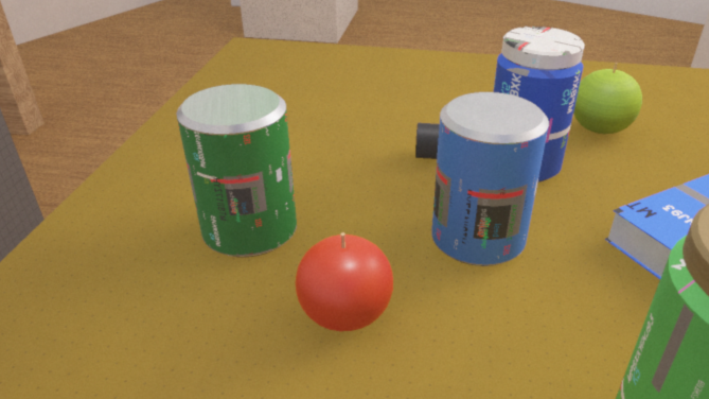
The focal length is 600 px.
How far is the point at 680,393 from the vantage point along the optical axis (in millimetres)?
228

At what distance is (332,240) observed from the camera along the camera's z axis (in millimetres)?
378

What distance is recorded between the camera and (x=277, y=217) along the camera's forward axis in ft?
1.46

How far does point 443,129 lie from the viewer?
40.5 cm

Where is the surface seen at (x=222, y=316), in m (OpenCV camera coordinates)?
(-0.089, 0.079, 0.404)

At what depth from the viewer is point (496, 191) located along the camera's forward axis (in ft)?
1.31

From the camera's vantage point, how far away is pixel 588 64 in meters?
0.78

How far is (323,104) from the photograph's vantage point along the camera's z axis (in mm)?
679

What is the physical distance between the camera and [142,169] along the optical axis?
0.57 metres

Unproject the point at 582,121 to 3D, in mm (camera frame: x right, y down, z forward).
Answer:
(233, -80, 602)

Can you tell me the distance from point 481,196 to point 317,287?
130mm

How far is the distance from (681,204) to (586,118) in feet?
0.54

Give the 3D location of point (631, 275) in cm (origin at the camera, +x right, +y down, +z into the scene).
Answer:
(20.5, 5.6, 42.9)

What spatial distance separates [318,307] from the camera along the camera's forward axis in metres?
0.36
